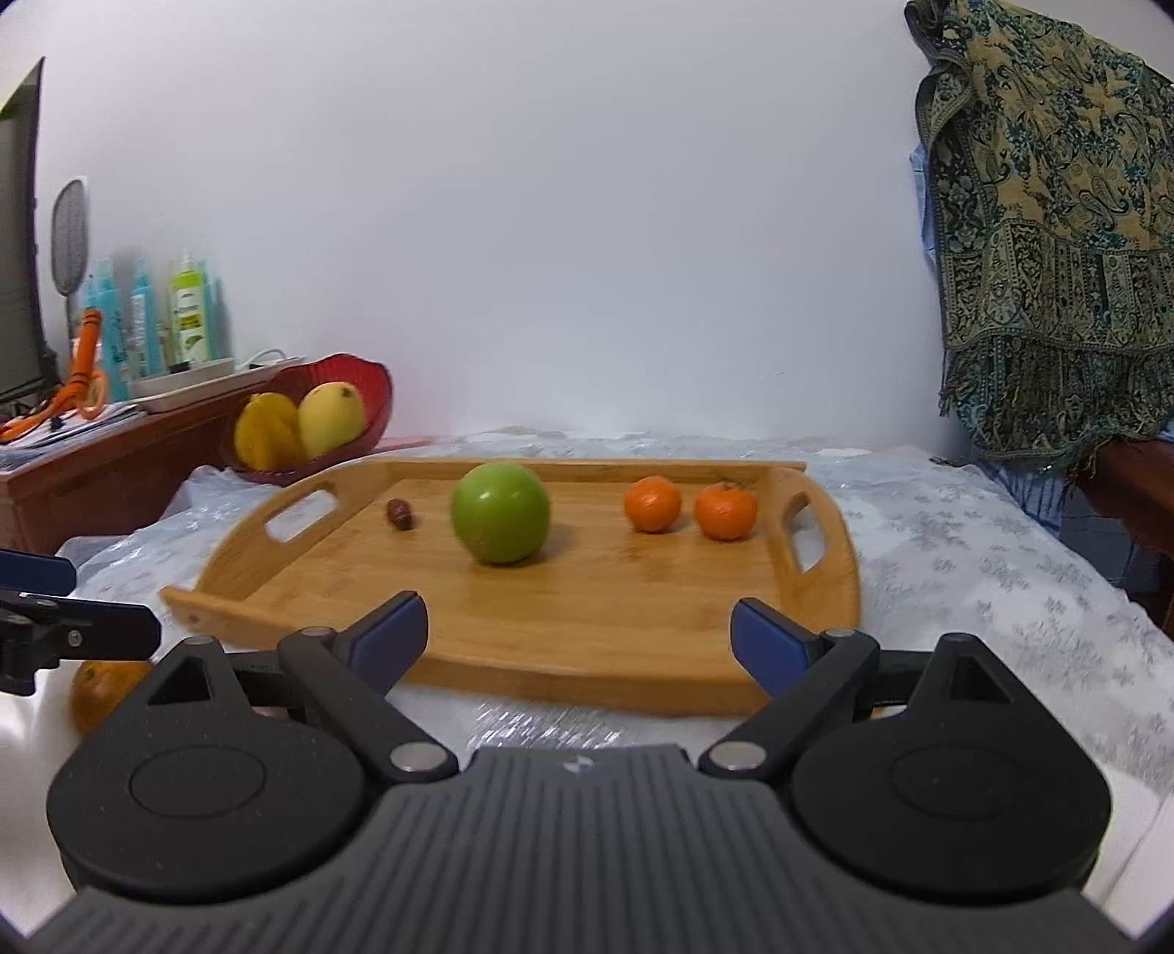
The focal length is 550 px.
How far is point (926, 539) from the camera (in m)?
0.321
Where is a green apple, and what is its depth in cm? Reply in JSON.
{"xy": [499, 508], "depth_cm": 29.4}
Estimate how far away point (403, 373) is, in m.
0.764
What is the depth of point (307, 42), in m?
0.611
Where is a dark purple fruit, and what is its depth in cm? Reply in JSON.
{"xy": [401, 518], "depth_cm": 35.9}
